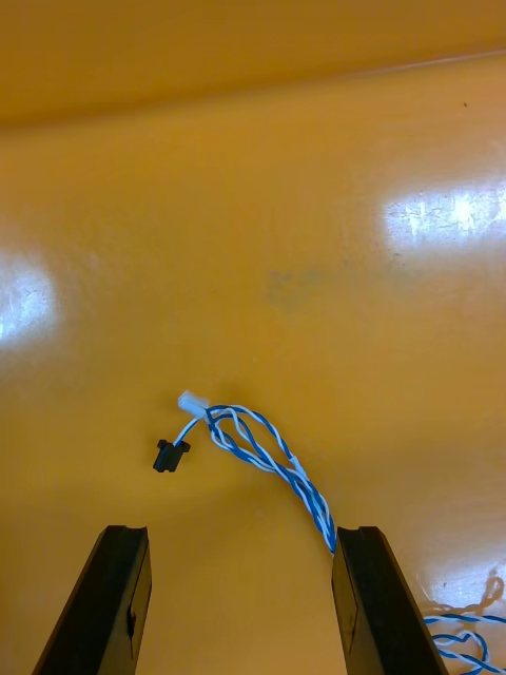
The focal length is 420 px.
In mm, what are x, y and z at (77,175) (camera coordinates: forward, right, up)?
(138, -55, 54)

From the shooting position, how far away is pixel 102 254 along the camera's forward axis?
140mm

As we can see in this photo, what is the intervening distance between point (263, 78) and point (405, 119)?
0.159 ft

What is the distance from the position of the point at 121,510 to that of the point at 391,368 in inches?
4.25

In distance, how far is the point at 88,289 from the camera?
0.464 feet

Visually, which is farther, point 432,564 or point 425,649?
point 432,564

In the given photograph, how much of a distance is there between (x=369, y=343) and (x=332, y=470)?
47mm

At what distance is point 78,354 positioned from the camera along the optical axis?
143mm

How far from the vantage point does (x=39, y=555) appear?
0.150 meters

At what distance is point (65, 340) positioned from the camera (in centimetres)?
14.3

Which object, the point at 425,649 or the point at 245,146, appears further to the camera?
the point at 245,146

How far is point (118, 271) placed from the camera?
141mm

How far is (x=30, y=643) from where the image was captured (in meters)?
0.153

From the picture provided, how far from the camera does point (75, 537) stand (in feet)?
0.490

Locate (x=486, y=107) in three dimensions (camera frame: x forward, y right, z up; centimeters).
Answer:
(13.6, 8.0, 7.6)

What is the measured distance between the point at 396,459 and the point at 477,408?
3.3cm

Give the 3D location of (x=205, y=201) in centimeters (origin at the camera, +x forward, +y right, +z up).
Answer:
(13.9, -1.3, 4.5)

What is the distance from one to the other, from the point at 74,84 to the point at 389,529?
183 mm

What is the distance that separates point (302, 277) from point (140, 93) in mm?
79

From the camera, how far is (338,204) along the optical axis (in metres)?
0.139
